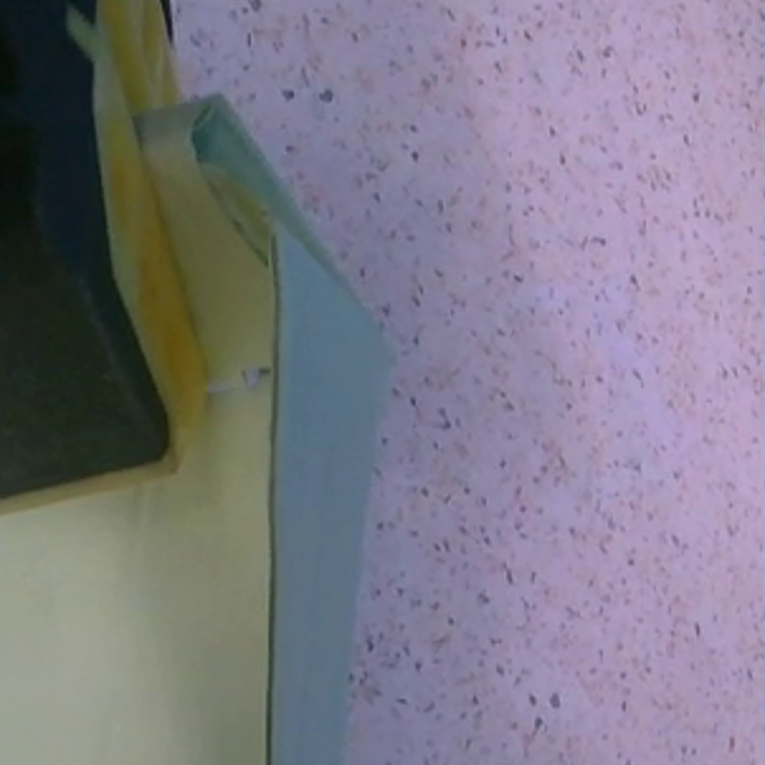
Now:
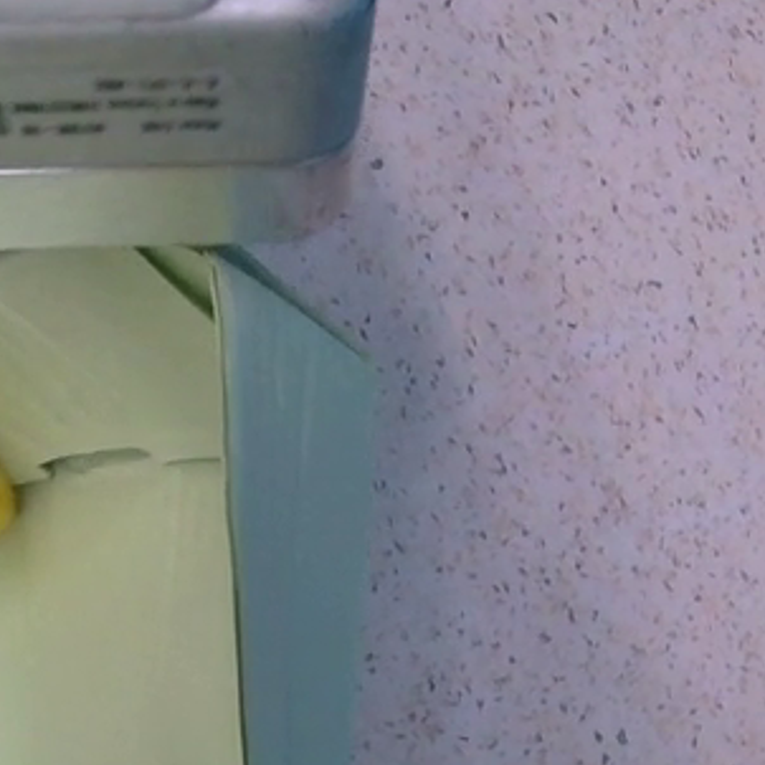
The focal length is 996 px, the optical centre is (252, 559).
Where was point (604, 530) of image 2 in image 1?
[543, 490]
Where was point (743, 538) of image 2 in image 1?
[675, 502]
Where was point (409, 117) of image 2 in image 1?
[360, 48]
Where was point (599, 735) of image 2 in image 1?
[533, 698]
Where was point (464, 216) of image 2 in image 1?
[414, 157]
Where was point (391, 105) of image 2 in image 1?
[342, 33]
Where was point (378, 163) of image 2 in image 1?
[328, 95]
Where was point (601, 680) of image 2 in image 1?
[537, 642]
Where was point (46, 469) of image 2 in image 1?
moved
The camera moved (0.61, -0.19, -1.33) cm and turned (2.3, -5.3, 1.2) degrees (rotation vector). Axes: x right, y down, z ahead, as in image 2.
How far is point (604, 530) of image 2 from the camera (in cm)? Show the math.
Match in image 1: (543, 490)
Lens distortion: small
Without the rotation = (543, 490) rotated by (-2.3, 5.3, -1.2) degrees = (644, 521)
Shift in x = 644 − 604 = 40 px
Pixels from centre = 644 − 252 = 392 px
Depth = (focal length × move right − pixels from centre × move ahead) / shift = (996 × 0.61 − 392 × (-1.33)) / 40 = (607.56 − (-521.36)) / 40 = 1128.92 / 40 = 28.2 cm
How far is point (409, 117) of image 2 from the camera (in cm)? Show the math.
Match in image 1: (360, 48)
Lens distortion: small
Without the rotation = (360, 48) rotated by (-2.3, 5.3, -1.2) degrees = (441, 88)
Shift in x = 441 − 409 = 32 px
Pixels from centre = 441 − 252 = 189 px
Depth = (focal length × move right − pixels from centre × move ahead) / shift = (996 × 0.61 − 189 × (-1.33)) / 32 = (607.56 − (-251.37)) / 32 = 858.93 / 32 = 26.8 cm
